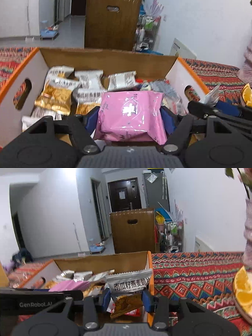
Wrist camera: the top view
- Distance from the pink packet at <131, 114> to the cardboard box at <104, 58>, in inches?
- The distance is about 7.2 in.
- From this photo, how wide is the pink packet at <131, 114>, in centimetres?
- The pink packet at <131, 114>: about 6.3 cm.
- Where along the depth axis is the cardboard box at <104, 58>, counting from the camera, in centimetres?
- 28.9 cm, roughly.
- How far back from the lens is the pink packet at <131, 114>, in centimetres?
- 13.0 cm, roughly.
